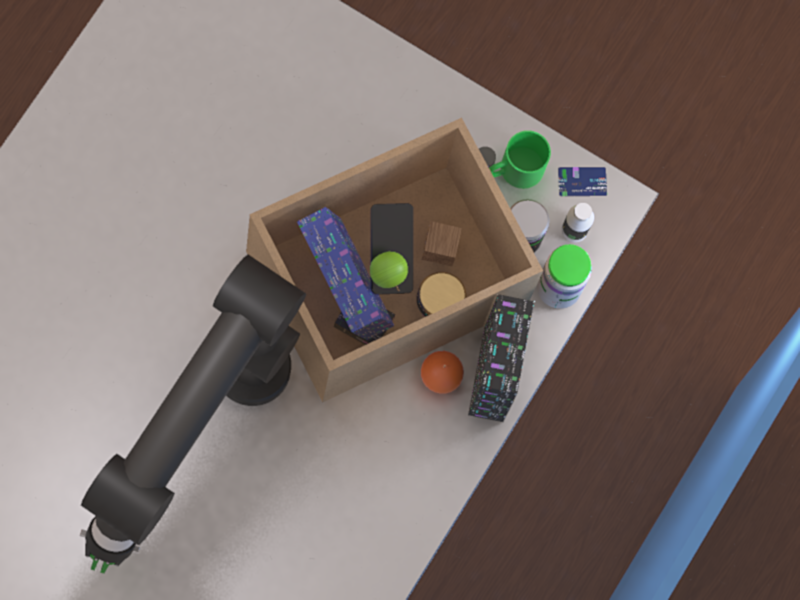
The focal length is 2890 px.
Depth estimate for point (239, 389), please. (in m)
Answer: Roughly 4.93 m.
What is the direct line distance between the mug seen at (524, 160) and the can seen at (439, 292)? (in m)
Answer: Roughly 0.30 m.
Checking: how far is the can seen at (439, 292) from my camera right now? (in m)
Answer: Roughly 5.00 m.
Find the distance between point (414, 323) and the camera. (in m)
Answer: Roughly 4.80 m.
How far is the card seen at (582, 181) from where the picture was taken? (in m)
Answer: Roughly 5.12 m.
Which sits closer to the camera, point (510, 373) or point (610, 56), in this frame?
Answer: Point (510, 373).
